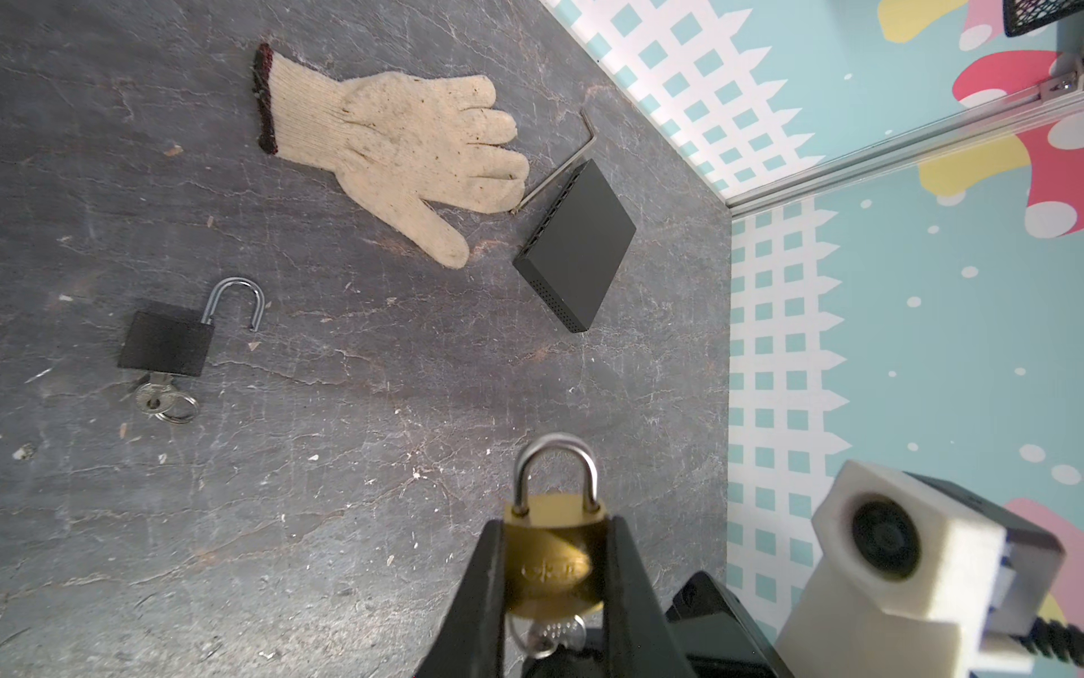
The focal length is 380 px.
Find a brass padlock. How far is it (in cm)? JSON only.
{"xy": [555, 526], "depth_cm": 8.3}
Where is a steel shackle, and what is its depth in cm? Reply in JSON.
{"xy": [536, 446], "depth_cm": 8.6}
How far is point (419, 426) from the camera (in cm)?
29.5
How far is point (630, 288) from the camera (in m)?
0.50
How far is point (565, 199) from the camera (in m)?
0.40
